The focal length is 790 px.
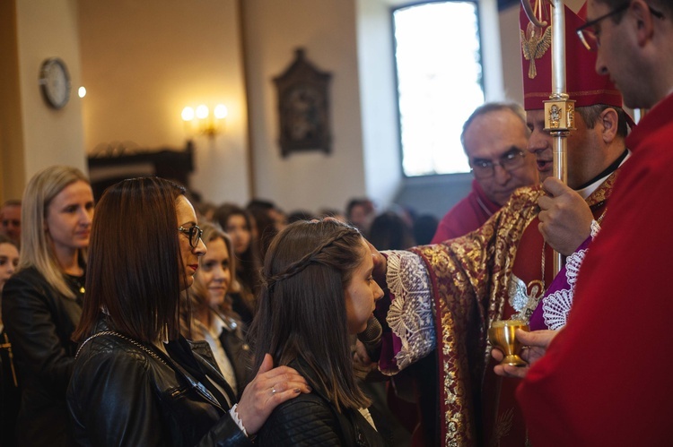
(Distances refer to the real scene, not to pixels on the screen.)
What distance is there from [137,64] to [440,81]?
4518 mm

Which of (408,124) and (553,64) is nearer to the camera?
(553,64)

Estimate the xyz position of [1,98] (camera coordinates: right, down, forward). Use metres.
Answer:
(-2.40, -0.90, 5.66)

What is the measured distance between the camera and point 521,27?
254 cm

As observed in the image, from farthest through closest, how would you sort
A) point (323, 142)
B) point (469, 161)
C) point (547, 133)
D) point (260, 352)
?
point (323, 142), point (469, 161), point (547, 133), point (260, 352)

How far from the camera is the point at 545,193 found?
2576 millimetres

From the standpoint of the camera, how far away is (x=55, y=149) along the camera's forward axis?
6121 mm

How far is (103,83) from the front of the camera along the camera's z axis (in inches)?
471

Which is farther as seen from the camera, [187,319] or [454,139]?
[454,139]

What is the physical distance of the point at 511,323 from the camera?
1907mm

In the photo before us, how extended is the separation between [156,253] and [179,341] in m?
0.30

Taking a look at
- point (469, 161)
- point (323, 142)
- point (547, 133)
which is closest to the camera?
point (547, 133)

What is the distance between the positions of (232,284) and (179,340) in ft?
6.04

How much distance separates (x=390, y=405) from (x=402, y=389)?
1.21 ft

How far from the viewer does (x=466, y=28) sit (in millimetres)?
11484

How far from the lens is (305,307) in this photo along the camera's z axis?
6.37ft

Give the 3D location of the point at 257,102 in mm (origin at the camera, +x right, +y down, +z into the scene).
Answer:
(-1153, -1759, 11492)

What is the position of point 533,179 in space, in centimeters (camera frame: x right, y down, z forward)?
(83, -19, 334)

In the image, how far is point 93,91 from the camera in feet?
39.5

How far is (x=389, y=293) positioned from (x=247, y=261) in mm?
2557

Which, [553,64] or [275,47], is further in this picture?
[275,47]

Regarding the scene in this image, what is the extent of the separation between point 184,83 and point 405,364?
9.81 m

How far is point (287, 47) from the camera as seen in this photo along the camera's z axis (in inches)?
445
